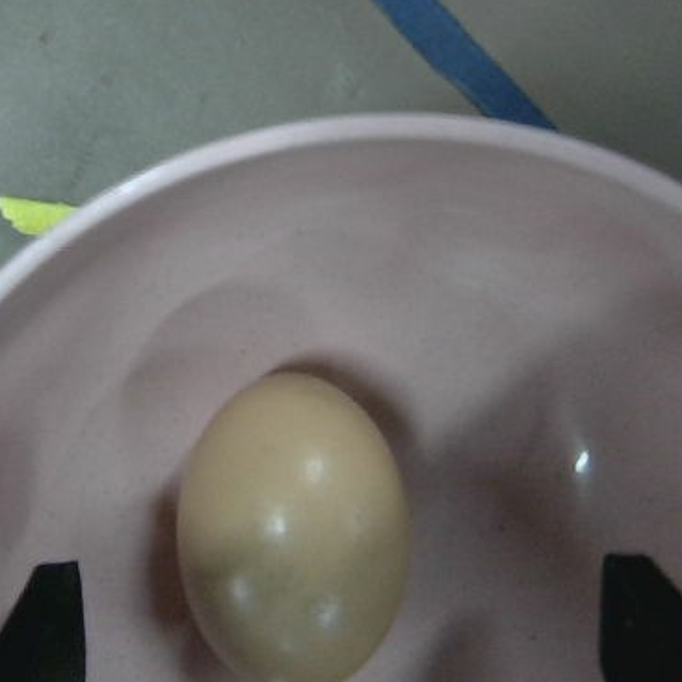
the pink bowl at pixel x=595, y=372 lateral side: right
